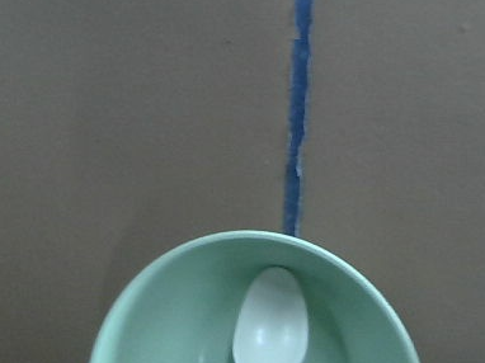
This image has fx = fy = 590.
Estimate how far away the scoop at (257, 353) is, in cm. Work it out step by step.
Actual size ≈ 3.3 cm
Edge pixels: (232, 353), (305, 353)
Size in the image = 305 − 232 = 73 px
Depth = focal length × actual size ÷ size in the image = 590 × 3.3 ÷ 73 = 26.7 cm
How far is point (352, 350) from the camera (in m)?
0.268
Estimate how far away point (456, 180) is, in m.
0.282
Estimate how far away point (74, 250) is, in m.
0.308
